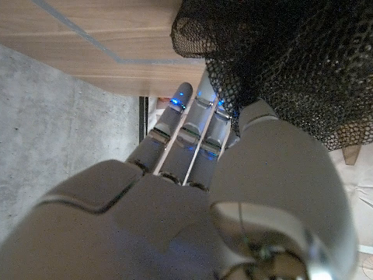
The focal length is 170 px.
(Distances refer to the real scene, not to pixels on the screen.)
- measured distance point [372, 167] to point [116, 59]: 67.0 centimeters
- point [76, 121] z-depth: 54.7 centimeters
- 3D dist point [85, 14] to point [61, 102]: 33.1 centimeters
- point [372, 167] depth (from camera): 40.8 centimeters
- farther object (point [85, 14] | point [339, 165]): Point [339, 165]
- distance point [72, 119] to point [339, 165]: 76.5 centimeters
- point [61, 102] depth estimate: 50.1 centimeters
